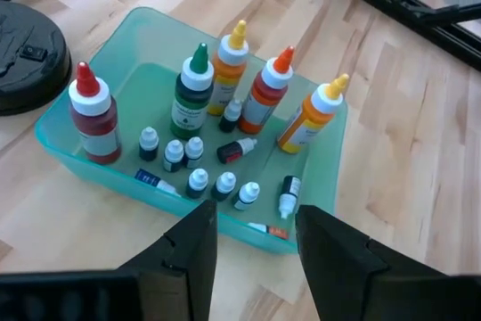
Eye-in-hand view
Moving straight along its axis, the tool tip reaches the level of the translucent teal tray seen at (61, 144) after 5.4 inches.
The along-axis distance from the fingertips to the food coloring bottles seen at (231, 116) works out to 8.6 inches.
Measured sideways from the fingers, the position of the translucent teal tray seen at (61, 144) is 6.2 inches left.
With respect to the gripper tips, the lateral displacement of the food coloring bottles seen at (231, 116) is 0.6 inches left.
